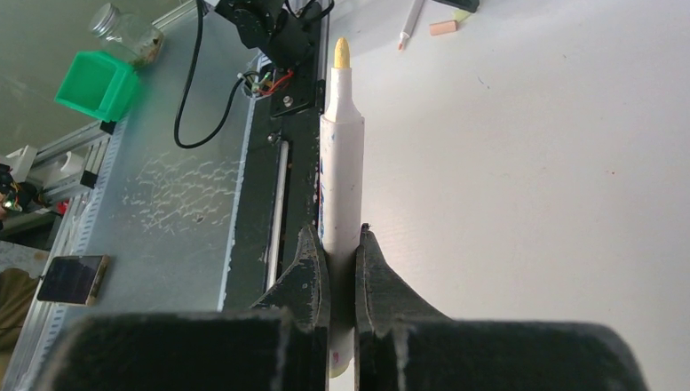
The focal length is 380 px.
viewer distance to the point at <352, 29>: 53 centimeters
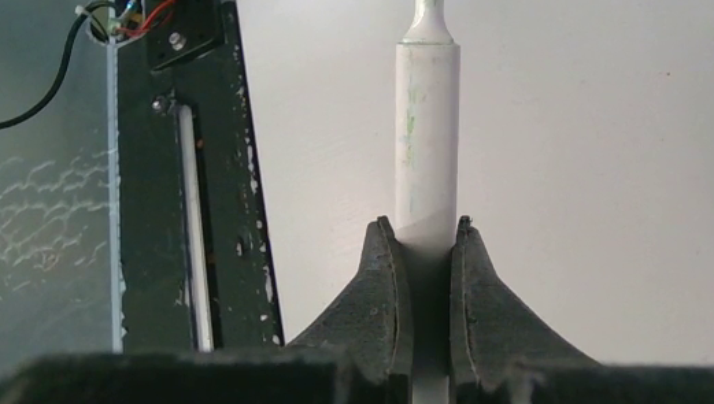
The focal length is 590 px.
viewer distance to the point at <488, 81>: 38 centimeters
